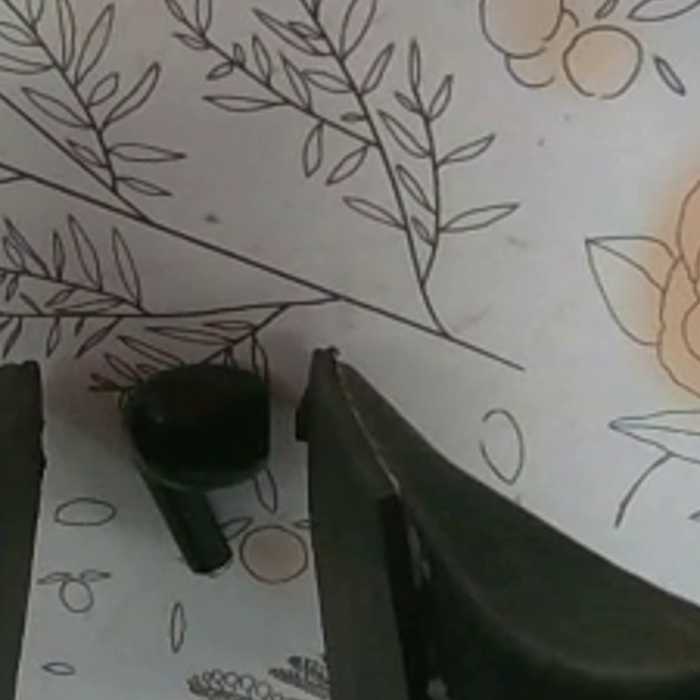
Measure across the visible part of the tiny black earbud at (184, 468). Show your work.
Actual size ≈ 1.4 cm
Edge pixels: (141, 468), (256, 468)
Size in pixels = 256 − 141 = 115 px
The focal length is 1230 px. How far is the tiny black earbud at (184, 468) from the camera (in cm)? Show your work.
Depth = focal length × actual size ÷ size in pixels = 1230 × 1.4 ÷ 115 = 15.0 cm
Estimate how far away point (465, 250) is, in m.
0.14
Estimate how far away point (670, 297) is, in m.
0.14
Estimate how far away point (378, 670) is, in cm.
9.7
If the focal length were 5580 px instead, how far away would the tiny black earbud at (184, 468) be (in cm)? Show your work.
Depth = focal length × actual size ÷ size in pixels = 5580 × 1.4 ÷ 115 = 67.9 cm
